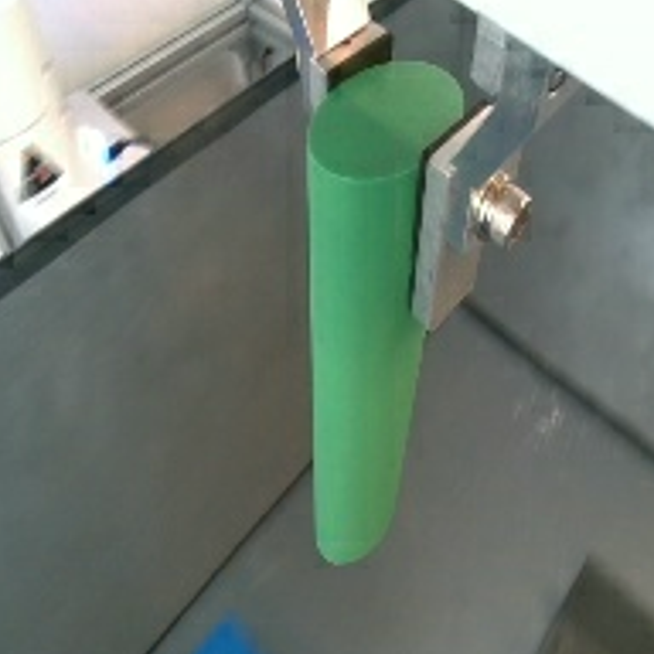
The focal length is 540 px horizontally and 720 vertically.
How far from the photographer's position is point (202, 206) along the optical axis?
0.419m

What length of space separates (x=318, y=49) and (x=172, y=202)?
30.4 centimetres

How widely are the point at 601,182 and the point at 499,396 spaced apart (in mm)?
172

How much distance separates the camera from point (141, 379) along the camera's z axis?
1.287 ft

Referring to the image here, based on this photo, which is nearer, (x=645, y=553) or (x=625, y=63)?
(x=625, y=63)

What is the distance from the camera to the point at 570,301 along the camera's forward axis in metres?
0.477

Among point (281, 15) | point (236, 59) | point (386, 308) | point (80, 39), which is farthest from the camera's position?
point (236, 59)

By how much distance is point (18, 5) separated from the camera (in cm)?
44.9

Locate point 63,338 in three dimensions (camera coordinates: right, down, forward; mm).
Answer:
(-178, 6, 369)

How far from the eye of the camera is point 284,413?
1.461ft

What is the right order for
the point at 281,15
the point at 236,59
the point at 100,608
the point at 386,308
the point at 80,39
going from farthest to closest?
the point at 236,59, the point at 281,15, the point at 80,39, the point at 100,608, the point at 386,308

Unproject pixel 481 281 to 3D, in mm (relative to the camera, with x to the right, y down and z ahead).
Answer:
(155, -34, 525)

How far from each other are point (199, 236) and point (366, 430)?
282 mm

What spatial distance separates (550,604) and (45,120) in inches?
20.67

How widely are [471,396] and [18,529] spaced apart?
0.364 m

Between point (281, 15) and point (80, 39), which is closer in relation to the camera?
point (80, 39)

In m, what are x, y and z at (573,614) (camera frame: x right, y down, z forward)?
(0.180, 0.158, 0.371)

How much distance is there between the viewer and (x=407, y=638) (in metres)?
0.384

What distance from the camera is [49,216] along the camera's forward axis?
507mm

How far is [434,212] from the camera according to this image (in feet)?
0.381

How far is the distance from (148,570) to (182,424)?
83 mm

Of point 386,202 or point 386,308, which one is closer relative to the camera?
point 386,202

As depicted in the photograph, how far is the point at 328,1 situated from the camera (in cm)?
12.5
